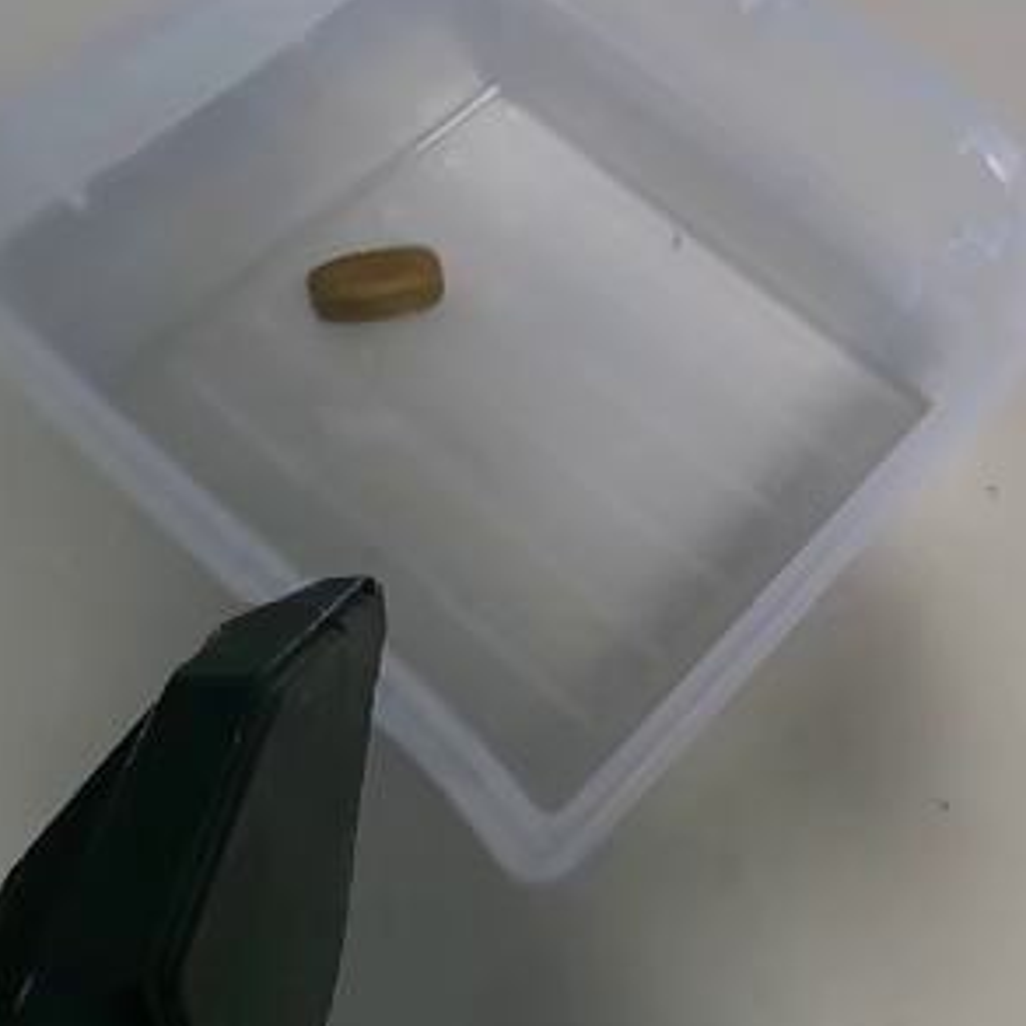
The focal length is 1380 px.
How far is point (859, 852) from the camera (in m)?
0.176
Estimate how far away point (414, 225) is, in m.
0.216
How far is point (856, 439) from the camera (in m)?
0.202
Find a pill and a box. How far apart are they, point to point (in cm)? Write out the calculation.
Pill: pixel (365, 285), depth ≈ 20.2 cm
Box: pixel (747, 257), depth ≈ 21.4 cm
Gap in the image plane ≈ 5.7 cm
Depth gap = 21.4 - 20.2 = 1.2 cm
Distance = √(gap in the image plane² + depth gap²) = √(5.7² + 1.2²) = 5.8 cm
